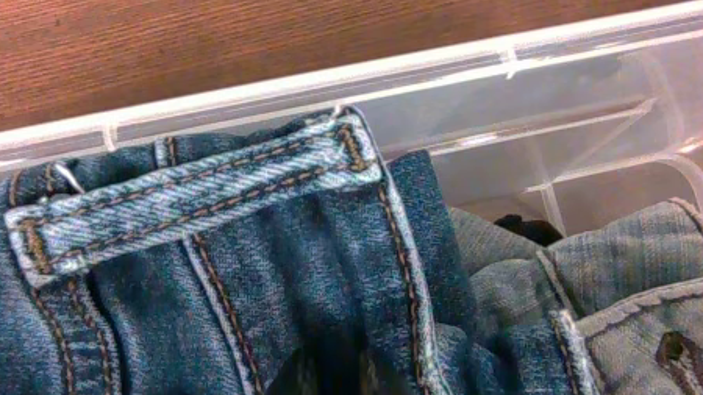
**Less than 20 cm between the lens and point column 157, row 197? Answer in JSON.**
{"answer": true}

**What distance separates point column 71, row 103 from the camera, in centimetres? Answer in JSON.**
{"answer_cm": 23.8}

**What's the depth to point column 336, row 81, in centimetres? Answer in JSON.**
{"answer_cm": 10.4}

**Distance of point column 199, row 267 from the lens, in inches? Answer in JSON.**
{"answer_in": 3.6}

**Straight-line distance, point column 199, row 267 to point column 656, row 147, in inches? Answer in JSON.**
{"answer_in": 8.8}

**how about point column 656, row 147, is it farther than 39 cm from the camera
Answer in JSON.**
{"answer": false}

